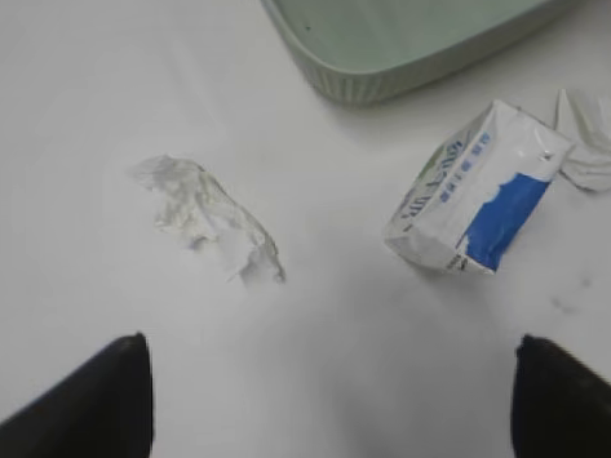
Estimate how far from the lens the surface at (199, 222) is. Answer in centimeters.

33.3 cm

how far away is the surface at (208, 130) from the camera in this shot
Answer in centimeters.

36.3 cm

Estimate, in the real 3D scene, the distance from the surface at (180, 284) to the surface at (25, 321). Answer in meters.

0.086 m

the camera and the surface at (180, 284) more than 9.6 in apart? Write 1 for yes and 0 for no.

1

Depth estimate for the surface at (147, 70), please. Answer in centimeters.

36.8 cm

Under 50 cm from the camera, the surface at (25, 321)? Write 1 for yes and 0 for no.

1

